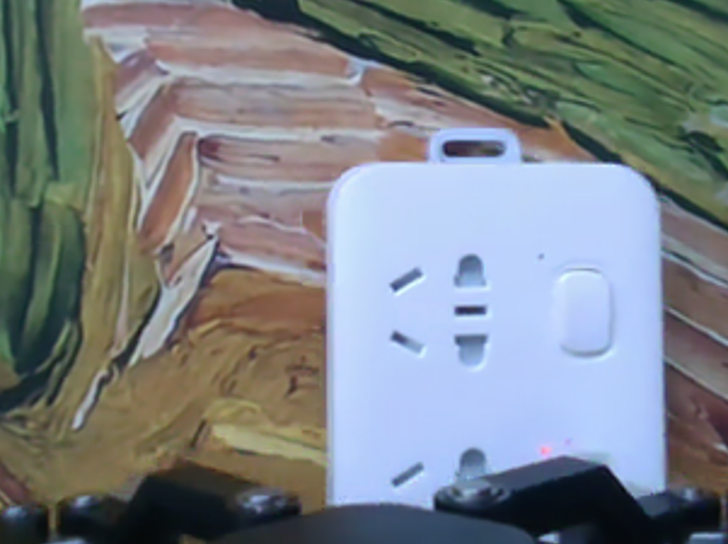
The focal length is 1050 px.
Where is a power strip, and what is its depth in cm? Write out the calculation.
Location: (494, 305)
Opposite edges: (327, 321), (661, 313)
Apparent size = √((661 − 327)² + (321 − 313)²) = 334 px
Real size ≈ 7.5 cm
Distance from the camera = focal length × real size / apparent size = 1050 × 7.5 / 334 = 23.6 cm
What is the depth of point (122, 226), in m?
0.25
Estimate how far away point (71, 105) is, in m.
0.25
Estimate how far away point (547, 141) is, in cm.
25.9
